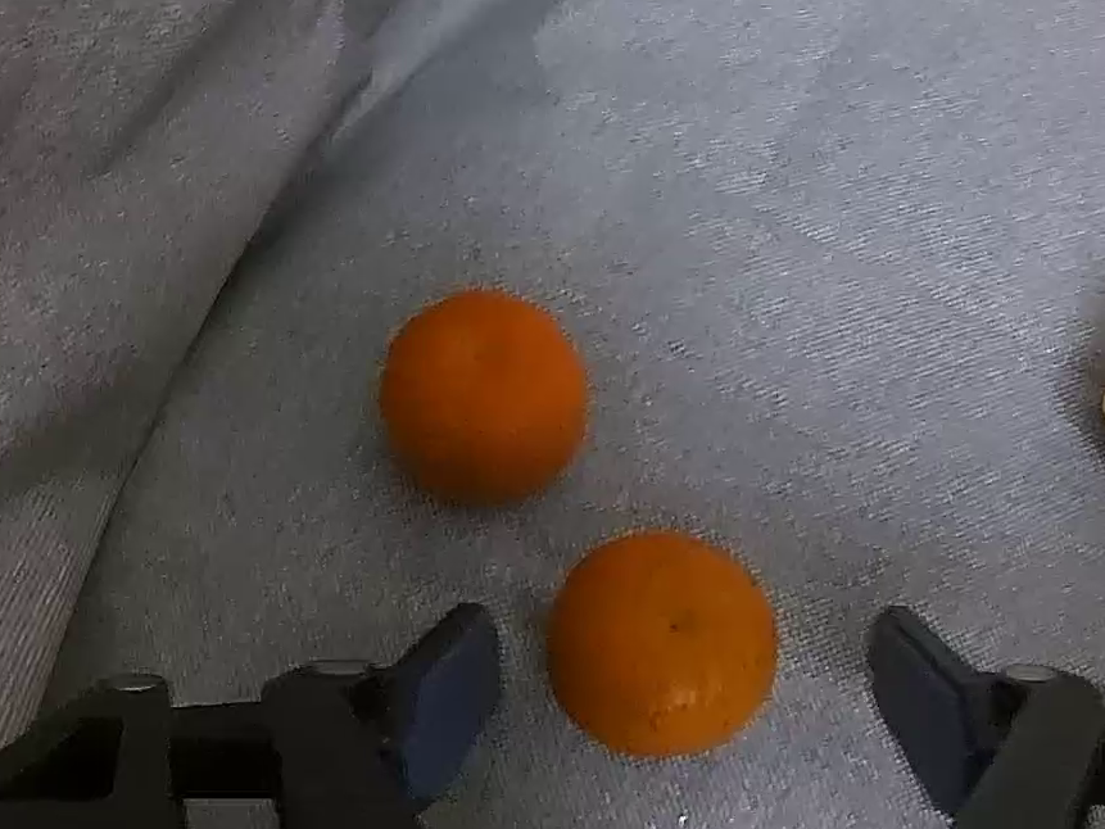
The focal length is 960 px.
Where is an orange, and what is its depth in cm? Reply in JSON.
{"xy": [661, 646], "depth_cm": 14.4}
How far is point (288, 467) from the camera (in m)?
0.18
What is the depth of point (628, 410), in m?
0.19
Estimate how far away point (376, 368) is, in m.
0.19
